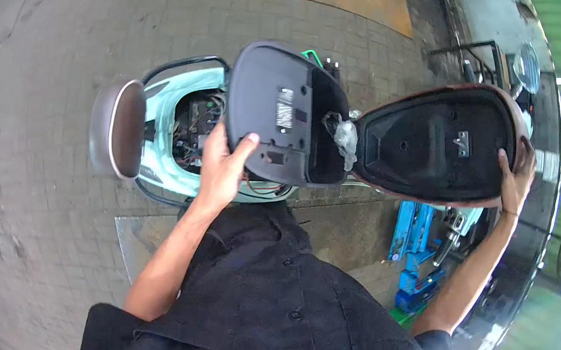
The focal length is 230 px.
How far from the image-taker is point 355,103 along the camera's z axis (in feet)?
4.941

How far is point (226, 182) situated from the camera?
29.5 cm

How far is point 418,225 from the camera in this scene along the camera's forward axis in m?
1.811

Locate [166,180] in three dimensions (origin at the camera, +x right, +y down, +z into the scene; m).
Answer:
(-0.357, 0.011, 0.656)

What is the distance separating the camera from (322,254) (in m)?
1.633

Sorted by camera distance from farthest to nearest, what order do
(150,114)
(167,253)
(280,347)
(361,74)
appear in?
(361,74), (150,114), (167,253), (280,347)

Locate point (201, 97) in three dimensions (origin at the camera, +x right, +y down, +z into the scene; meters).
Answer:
(-0.221, -0.220, 0.588)

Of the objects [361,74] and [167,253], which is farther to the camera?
[361,74]

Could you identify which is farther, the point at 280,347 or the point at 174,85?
the point at 174,85

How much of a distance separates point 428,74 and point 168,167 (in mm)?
2288

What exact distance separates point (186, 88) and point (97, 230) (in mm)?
1194

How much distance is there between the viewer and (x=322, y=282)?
27.7 centimetres

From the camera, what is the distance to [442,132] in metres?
0.502

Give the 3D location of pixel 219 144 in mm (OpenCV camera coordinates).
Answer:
(-81, -41, 297)

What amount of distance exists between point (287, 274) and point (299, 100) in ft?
0.997

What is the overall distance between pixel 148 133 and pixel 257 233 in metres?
0.449

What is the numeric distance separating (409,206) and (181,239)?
1790mm

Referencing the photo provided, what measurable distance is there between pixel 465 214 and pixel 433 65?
1.970 metres

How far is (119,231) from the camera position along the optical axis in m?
1.142

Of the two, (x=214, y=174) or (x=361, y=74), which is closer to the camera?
(x=214, y=174)

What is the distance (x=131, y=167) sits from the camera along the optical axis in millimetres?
412

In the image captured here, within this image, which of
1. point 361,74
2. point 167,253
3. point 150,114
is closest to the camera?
point 167,253

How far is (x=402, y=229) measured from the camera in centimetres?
163.1
